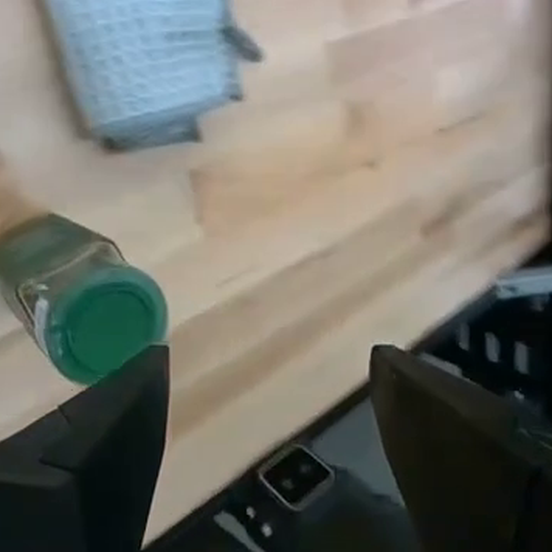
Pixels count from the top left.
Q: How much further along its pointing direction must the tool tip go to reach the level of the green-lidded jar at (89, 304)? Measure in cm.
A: About 5.9 centimetres
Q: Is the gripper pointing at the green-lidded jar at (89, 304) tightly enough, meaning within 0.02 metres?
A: No
